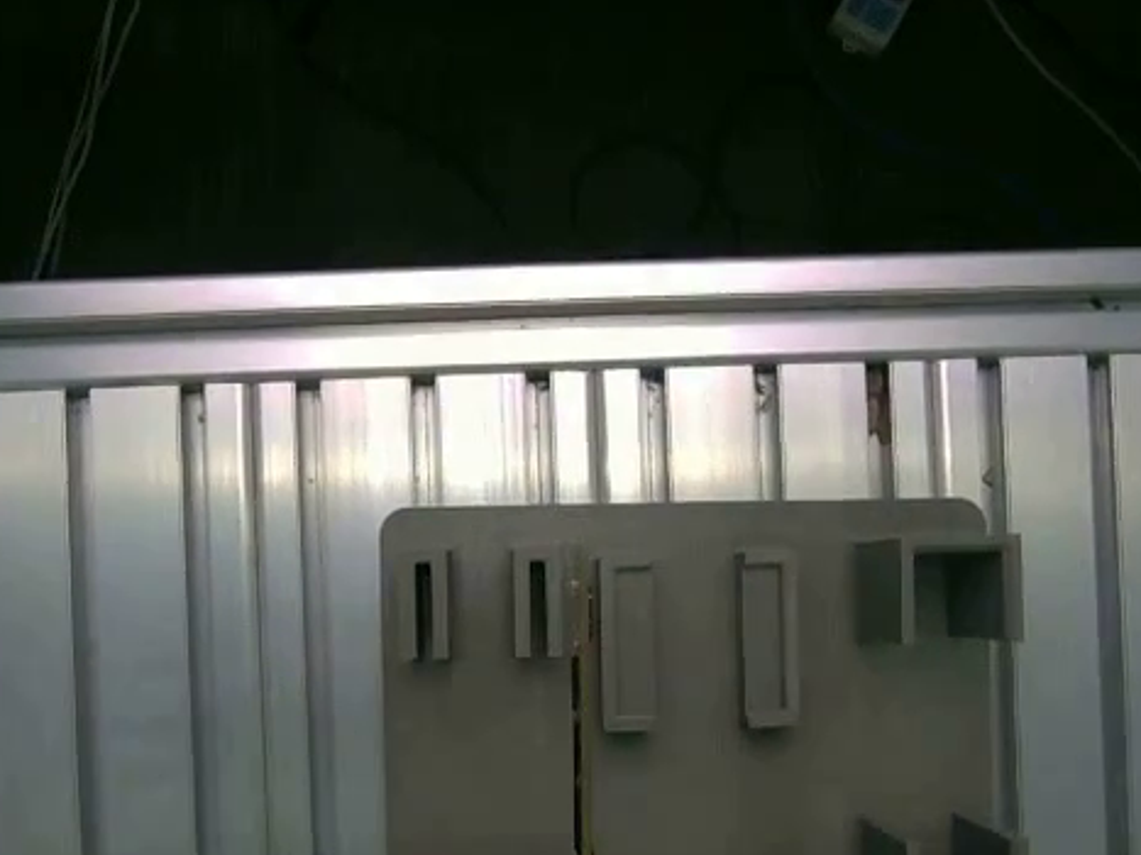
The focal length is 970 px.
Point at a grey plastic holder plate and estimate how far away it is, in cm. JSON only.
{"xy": [765, 736], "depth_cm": 32.7}
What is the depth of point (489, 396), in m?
0.337
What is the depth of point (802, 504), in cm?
32.9
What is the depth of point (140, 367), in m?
0.333
